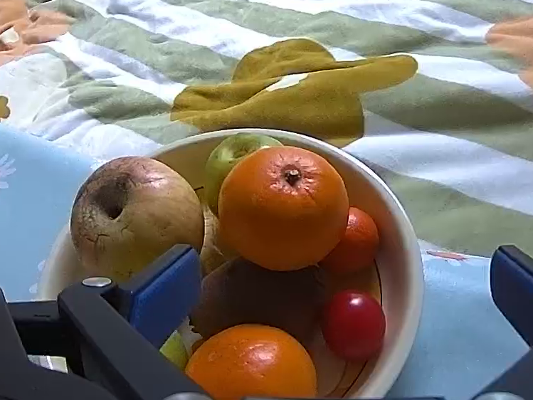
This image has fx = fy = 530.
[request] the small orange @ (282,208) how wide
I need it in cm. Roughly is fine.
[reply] Roughly 6 cm
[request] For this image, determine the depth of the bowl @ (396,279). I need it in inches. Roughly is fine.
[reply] Roughly 10 in
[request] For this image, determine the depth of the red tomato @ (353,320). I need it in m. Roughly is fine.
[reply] Roughly 0.23 m
